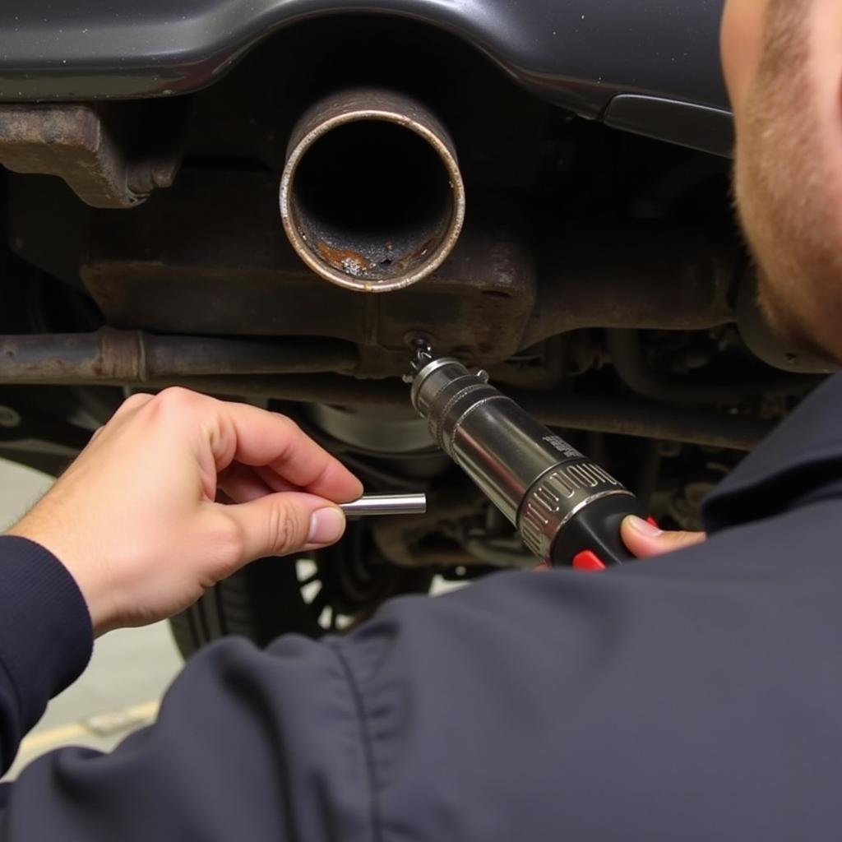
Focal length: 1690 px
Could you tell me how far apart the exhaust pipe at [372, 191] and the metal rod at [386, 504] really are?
177 mm.
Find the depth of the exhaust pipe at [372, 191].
879 mm.
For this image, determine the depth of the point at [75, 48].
770 mm.
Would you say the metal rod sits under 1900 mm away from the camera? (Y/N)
Y.
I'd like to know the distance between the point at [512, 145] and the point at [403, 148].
57 mm.
